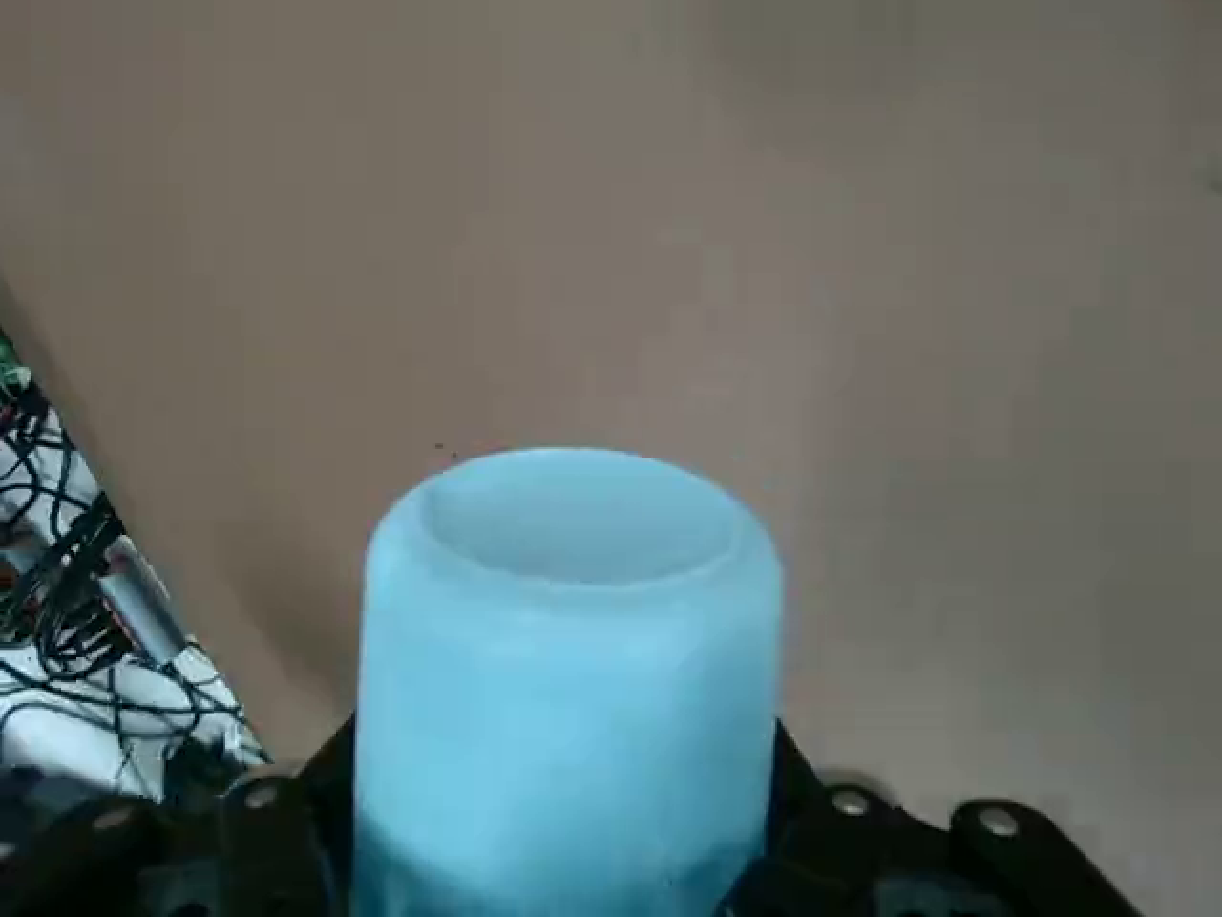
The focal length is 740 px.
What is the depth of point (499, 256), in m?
0.379
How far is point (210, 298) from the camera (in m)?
0.436
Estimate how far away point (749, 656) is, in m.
0.100
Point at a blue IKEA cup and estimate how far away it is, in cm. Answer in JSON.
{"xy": [569, 648], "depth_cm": 8.9}
